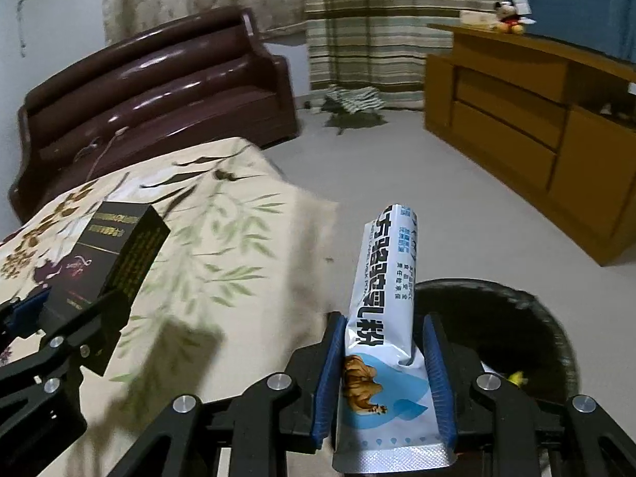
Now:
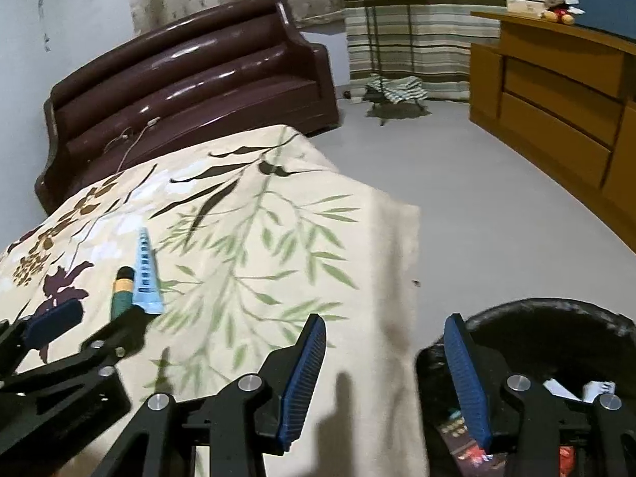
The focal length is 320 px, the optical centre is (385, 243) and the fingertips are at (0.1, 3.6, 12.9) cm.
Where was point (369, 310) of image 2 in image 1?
[282, 273]
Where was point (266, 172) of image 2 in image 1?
[219, 178]
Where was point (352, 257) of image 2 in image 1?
[275, 237]
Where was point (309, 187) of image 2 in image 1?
[250, 189]
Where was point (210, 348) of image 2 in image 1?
[169, 305]
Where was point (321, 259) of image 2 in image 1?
[252, 239]
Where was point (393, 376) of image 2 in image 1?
[299, 323]
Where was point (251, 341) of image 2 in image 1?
[198, 297]
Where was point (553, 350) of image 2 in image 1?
[465, 326]
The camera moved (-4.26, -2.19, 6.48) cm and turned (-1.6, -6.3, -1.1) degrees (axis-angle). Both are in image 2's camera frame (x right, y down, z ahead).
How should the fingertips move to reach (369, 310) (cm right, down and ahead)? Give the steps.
In image 1: (282, 273)
Lens distortion: too large to triangulate
Depth: about 17.2 cm
Right of the camera = (x - centre x) * depth / focal length = (369 - 385) * 17.2 / 320 = -0.9 cm
Down from the camera = (y - centre y) * depth / focal length = (310 - 243) * 17.2 / 320 = 3.6 cm
Offset = (right, down, depth) - fingertips = (-0.9, 3.6, 17.2) - (0.1, 3.6, 12.9) = (-1.0, 0.0, 4.3) cm
Between the fingers? no
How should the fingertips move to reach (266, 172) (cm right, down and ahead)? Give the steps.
In image 1: (219, 178)
Lens distortion: too large to triangulate
Depth: about 32.2 cm
Right of the camera: about -12.9 cm
Down from the camera: about -7.7 cm
Offset = (right, down, depth) - fingertips = (-12.9, -7.7, 32.2) - (0.1, 3.6, 12.9) = (-13.0, -11.3, 19.3) cm
Between the fingers? no
